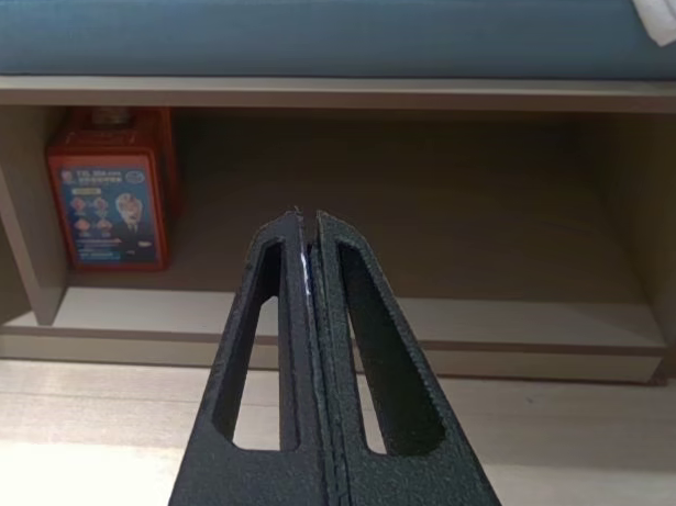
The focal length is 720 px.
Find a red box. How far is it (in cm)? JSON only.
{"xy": [102, 159], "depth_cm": 87.2}
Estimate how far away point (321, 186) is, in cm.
109.8
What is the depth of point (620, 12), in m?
0.62
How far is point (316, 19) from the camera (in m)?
0.65
